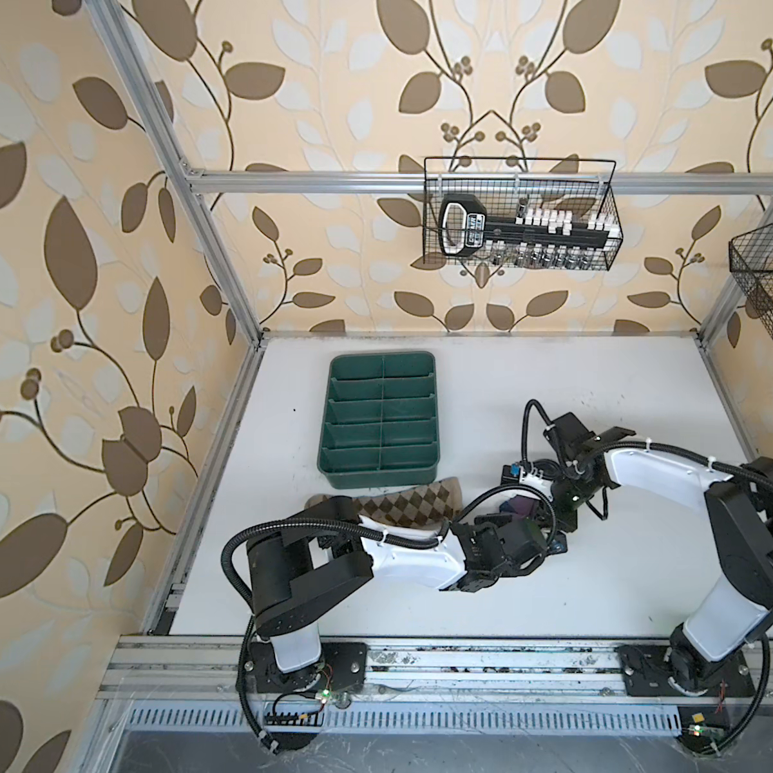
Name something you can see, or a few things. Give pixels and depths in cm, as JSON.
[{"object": "green plastic divided tray", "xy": [379, 427], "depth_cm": 97.2}, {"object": "aluminium base rail", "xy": [573, 687], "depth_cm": 74.2}, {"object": "black white tool in basket", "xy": [549, 238], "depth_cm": 84.2}]
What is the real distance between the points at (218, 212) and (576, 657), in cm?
108.9
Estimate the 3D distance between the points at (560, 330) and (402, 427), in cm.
52.4
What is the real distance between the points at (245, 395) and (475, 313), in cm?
59.8
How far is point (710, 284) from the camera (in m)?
1.138
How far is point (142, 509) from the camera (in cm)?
84.5
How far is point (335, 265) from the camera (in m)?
1.100
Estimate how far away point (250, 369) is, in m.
1.205
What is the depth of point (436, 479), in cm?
96.1
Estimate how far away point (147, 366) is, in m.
0.861
